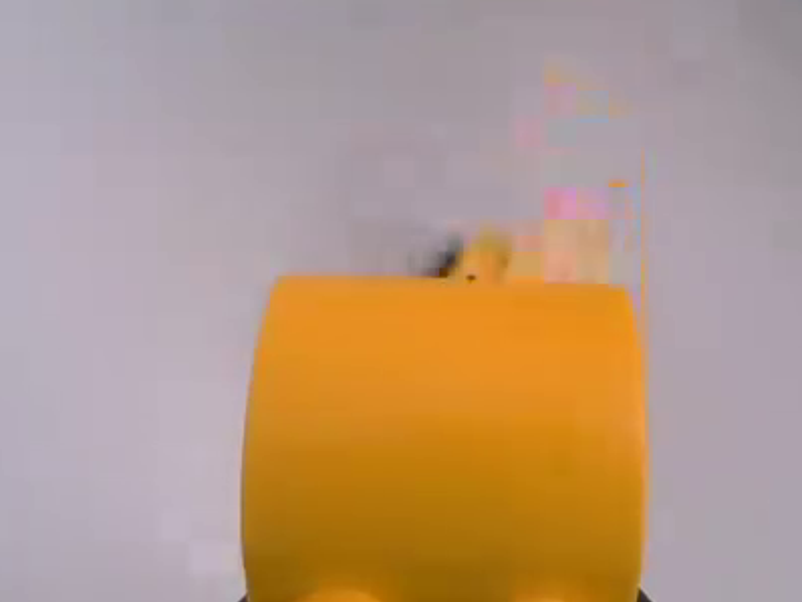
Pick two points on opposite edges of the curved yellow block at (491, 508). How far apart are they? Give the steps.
Physical size ~ 3.4 cm
Edges: (242, 508), (645, 508)
Size in pixels = 645 - 242 = 403 px
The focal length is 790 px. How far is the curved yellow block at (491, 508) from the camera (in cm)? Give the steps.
Distance from the camera = focal length * physical size / size in pixels = 790 * 3.4 / 403 = 6.7 cm
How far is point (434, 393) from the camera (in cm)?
6.8
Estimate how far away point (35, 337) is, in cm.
19.5
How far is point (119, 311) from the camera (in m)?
0.206
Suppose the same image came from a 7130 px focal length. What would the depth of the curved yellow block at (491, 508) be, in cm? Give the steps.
Distance from the camera = focal length * physical size / size in pixels = 7130 * 3.4 / 403 = 60.2 cm
